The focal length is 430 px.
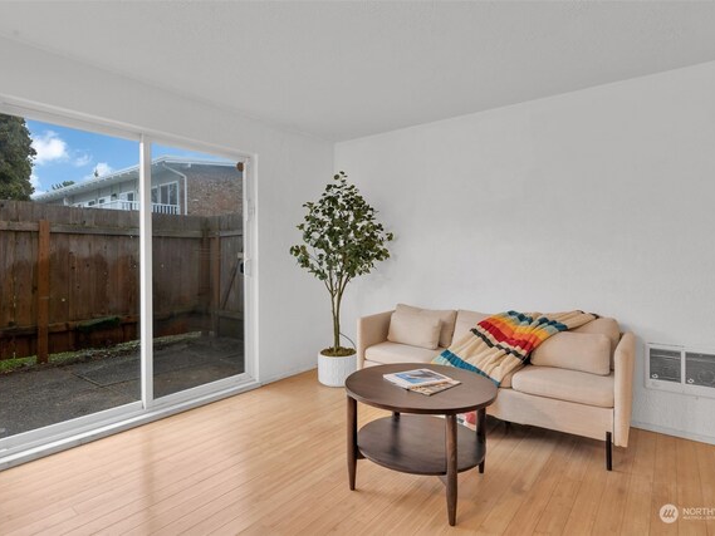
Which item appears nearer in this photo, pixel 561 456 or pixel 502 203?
pixel 561 456

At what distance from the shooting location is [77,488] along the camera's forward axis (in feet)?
7.46

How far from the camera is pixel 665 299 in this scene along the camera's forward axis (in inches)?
119

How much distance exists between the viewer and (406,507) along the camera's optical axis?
212 cm

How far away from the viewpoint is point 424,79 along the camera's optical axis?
311 centimetres

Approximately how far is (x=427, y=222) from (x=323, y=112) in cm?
140

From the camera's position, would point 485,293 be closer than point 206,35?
No

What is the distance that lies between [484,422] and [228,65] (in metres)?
2.77

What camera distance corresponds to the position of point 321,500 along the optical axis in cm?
218

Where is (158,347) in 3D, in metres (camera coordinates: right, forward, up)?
(-1.58, 3.40, -0.63)

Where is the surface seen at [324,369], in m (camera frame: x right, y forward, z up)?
(-0.31, 4.04, -0.96)

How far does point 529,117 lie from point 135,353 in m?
3.67

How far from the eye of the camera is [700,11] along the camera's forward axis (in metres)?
2.29

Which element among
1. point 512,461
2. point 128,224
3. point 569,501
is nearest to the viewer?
point 569,501

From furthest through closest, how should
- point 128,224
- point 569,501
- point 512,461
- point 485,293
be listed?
point 485,293
point 128,224
point 512,461
point 569,501

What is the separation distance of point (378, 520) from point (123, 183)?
9.30 ft

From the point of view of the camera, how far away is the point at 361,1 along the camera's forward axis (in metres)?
2.16

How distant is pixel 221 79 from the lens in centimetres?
307

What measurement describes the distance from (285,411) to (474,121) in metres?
2.96

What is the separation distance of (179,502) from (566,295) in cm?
299

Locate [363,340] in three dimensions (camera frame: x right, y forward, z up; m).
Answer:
(0.05, 3.73, -0.63)

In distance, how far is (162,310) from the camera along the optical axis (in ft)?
11.2

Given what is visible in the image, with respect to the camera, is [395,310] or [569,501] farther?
[395,310]
